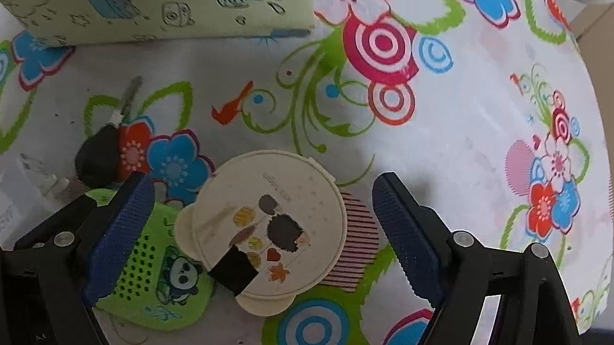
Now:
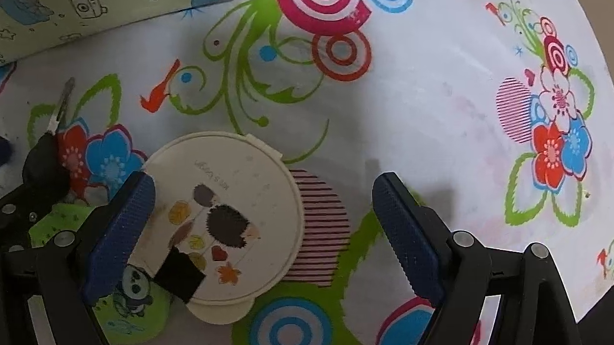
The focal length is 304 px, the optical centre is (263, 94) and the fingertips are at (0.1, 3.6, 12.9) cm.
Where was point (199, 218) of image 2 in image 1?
[261, 223]
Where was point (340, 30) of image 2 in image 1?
[392, 81]
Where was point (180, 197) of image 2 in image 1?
[247, 203]
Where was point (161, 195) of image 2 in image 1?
[229, 199]
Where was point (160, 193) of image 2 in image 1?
[228, 197]
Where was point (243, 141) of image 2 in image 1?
[307, 163]
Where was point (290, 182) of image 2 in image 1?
[340, 202]
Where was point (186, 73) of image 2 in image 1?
[259, 95]
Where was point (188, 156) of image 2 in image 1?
[258, 169]
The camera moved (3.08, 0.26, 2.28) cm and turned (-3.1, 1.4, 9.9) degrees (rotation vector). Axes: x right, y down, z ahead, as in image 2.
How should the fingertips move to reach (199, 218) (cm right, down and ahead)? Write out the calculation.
Match in image 1: (261, 223)
Lens distortion: too large to triangulate
Estimated depth ~ 11.1 cm
Right of the camera ~ -2.5 cm
Down from the camera ~ 4.9 cm
From the fingertips = (right, down, depth) - fingertips = (-2.5, 4.9, 11.1) - (0.1, 3.6, 12.9) = (-2.6, 1.3, -1.8) cm
Between the fingers? maybe
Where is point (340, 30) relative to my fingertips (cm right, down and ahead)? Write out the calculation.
Match in image 1: (392, 81)
Lens distortion: too large to triangulate
Estimated depth ~ 14.6 cm
Right of the camera ~ 3.9 cm
Down from the camera ~ -3.2 cm
From the fingertips = (right, down, depth) - fingertips = (3.9, -3.2, 14.6) - (0.1, 3.6, 12.9) = (3.8, -6.8, 1.7) cm
Between the fingers? no
